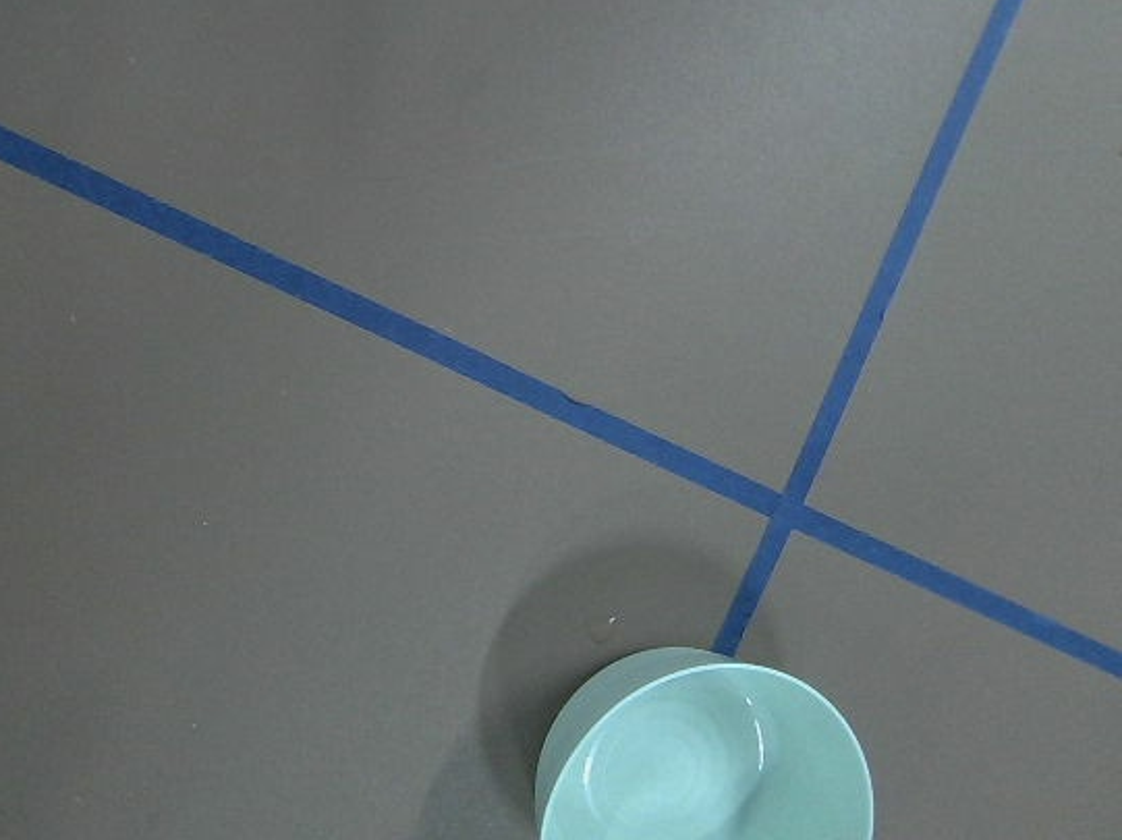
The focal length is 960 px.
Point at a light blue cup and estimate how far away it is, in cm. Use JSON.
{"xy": [681, 745], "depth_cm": 36.0}
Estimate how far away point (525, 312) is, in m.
0.343
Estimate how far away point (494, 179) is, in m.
0.338
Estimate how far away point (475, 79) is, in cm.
33.4
